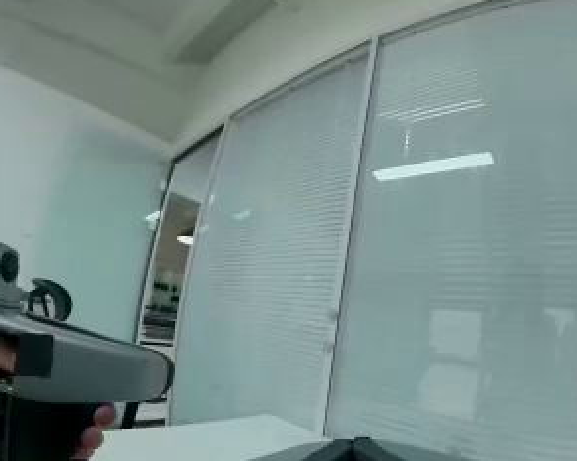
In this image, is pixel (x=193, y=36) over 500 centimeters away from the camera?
No.

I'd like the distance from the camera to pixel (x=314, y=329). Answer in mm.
Around 914 millimeters.

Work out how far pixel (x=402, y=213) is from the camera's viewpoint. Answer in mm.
It's roughly 829 millimeters from the lens.

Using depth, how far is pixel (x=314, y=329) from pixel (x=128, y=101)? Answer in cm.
approx 252 centimeters

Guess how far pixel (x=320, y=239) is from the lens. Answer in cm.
That's 104 centimeters.

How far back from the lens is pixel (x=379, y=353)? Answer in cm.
Depth: 73 centimeters.

